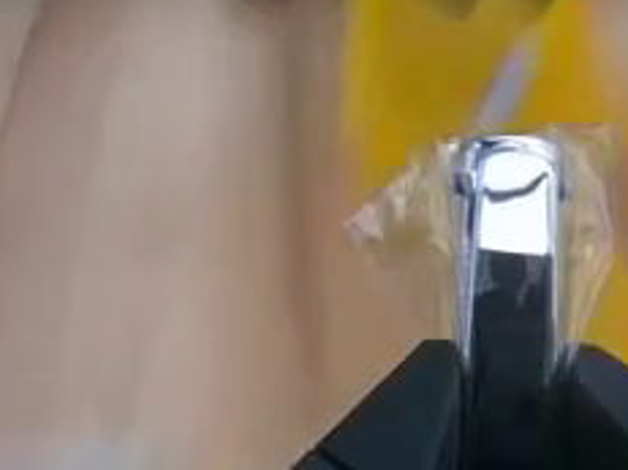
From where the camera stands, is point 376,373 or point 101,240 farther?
point 101,240

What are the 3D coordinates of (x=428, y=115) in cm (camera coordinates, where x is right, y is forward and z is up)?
(5.8, 43.8, 6.0)

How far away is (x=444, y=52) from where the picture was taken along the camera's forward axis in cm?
45.5

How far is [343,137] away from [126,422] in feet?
0.561

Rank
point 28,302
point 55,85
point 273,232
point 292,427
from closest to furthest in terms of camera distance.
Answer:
point 292,427 → point 28,302 → point 273,232 → point 55,85

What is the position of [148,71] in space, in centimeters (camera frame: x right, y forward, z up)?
(-8.0, 45.0, 8.0)

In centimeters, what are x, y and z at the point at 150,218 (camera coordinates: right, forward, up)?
(-6.6, 38.1, 0.7)

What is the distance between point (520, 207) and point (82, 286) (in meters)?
0.271

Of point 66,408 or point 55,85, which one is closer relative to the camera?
point 66,408

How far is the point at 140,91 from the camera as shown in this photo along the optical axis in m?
0.439

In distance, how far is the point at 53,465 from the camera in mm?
302

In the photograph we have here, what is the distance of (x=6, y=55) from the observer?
45.7 cm

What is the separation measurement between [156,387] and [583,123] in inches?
8.27

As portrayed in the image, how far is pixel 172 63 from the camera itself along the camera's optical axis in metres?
0.456

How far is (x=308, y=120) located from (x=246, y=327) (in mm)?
127

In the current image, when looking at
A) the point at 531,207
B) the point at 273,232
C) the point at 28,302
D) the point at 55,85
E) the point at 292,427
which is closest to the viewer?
the point at 531,207

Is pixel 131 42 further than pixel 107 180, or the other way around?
pixel 131 42

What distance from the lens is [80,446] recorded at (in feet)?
1.007

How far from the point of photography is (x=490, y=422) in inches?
3.65

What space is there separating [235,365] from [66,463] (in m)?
0.064

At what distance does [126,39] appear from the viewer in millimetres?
470

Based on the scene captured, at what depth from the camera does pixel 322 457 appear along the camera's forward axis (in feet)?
0.247

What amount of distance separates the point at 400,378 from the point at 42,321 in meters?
0.273
